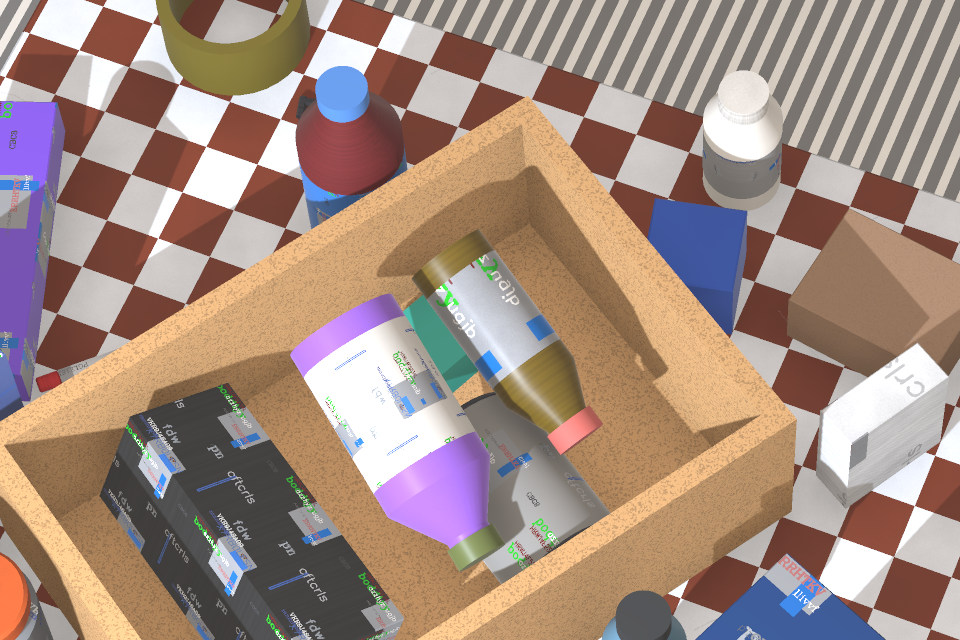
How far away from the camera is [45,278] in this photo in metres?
2.265

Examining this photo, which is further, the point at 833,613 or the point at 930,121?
the point at 930,121

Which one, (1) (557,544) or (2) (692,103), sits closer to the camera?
(1) (557,544)

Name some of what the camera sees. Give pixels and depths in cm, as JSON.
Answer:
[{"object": "bottle", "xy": [742, 143], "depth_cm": 220.2}]

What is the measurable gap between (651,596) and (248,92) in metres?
0.488

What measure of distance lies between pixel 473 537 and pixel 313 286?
0.193 meters

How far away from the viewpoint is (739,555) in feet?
7.083

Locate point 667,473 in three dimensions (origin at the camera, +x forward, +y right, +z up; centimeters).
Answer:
(218.2, 11.0, -9.0)

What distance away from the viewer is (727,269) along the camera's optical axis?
86.02 inches

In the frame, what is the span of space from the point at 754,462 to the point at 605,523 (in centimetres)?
9.7

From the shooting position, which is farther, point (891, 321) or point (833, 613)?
point (891, 321)

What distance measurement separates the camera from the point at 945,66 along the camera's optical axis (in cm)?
305.3

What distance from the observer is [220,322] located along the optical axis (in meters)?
2.125

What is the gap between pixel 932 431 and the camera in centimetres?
216.4

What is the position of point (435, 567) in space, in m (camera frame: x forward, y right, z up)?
(2.161, -0.026, -0.143)

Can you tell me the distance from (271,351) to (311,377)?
0.378 feet

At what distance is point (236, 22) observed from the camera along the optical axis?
2349 millimetres

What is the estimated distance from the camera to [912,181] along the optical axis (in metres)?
3.004
